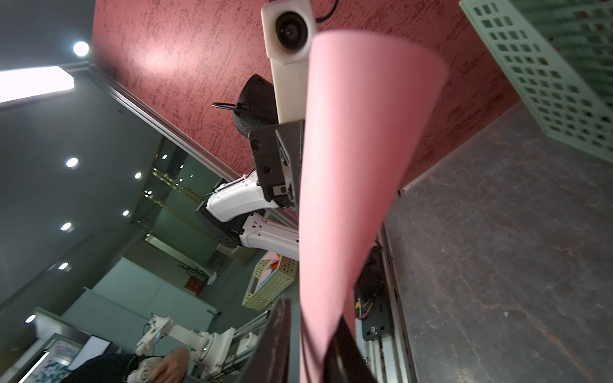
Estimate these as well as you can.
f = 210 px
<question>whats closer to the camera the spot at pixel column 341, row 307 or the spot at pixel column 225, row 220</question>
<answer>the spot at pixel column 341, row 307</answer>
<question>Please give distance of the spot at pixel column 388, row 324 from the spot at pixel column 261, row 271.</question>
<answer>27.5 in</answer>
<question>closer to camera: the spot at pixel column 261, row 271 or the spot at pixel column 556, row 17?</question>
<answer>the spot at pixel column 556, row 17</answer>
<question>The spot at pixel column 388, row 324 or the spot at pixel column 285, row 162: which one is farther away from the camera?</question>
<answer>the spot at pixel column 388, row 324</answer>
<question>The spot at pixel column 225, row 220 from the spot at pixel column 556, row 17, distance?</question>
<answer>23.9 in</answer>
<question>What's the distance from my viewpoint to the spot at pixel column 474, row 328?</question>
<answer>12.2 in</answer>
<question>How far off is the spot at pixel column 285, row 162 from the spot at pixel column 341, row 307?</question>
<answer>4.7 in</answer>
